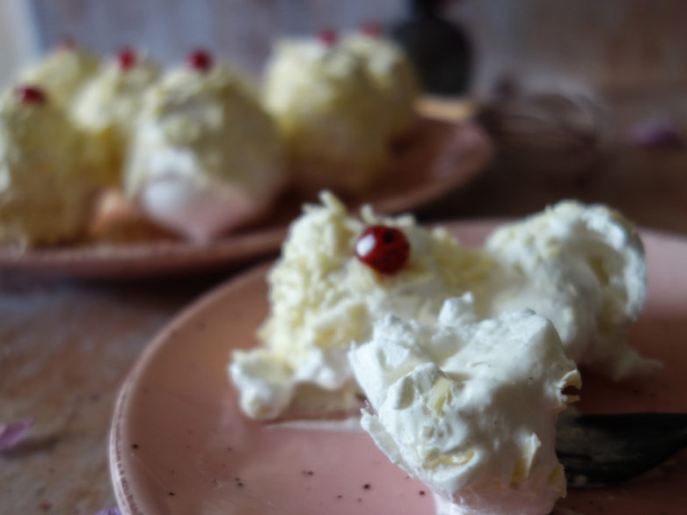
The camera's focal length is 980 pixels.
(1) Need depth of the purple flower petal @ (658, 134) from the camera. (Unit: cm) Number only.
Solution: 37.9
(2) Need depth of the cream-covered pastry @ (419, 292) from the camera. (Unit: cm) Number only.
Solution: 19.4
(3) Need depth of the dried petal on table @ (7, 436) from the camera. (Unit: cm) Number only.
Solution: 20.5
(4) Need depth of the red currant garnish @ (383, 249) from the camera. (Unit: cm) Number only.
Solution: 19.2
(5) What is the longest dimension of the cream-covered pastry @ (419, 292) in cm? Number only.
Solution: 8.3
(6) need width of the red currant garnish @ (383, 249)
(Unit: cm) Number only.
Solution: 0.9
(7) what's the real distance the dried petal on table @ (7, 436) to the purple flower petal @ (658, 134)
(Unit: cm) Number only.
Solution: 27.4
